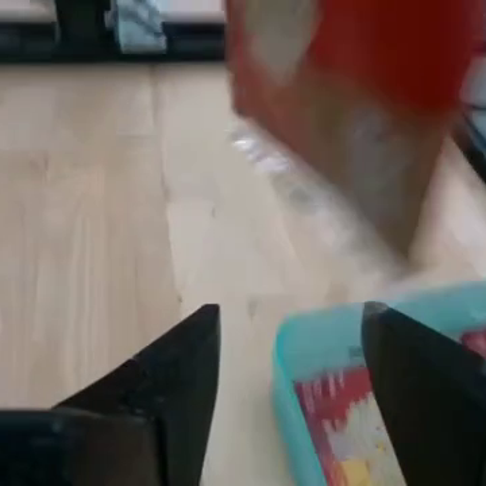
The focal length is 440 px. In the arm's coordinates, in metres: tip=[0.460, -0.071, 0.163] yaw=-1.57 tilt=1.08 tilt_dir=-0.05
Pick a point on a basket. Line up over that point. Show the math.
Basket: pixel (448, 304)
Where the gripper would land: (241, 479)
Error right in the image ≈ 0.124 m
Error up in the image ≈ 0.092 m
Image right, in the arm's axes = (cos(yaw), sin(yaw)) = (cos(-1.57), sin(-1.57)) = (0.001, -1.000)
Image up, in the arm's axes = (-sin(yaw), cos(yaw)) = (1.000, 0.001)
Move = error right × image right + error up × image up = 0.124 × (0.001, -1.000) + 0.092 × (1.000, 0.001) = (0.092, -0.124) m
Goal = tip + move = (0.460, -0.071) + (0.092, -0.124) = (0.552, -0.195) m
Distance to move = √(0.092² + (-0.124)²) = 0.154 m
Already lined up (within 0.02 m)? 0.154 ≥ 0.02, so no
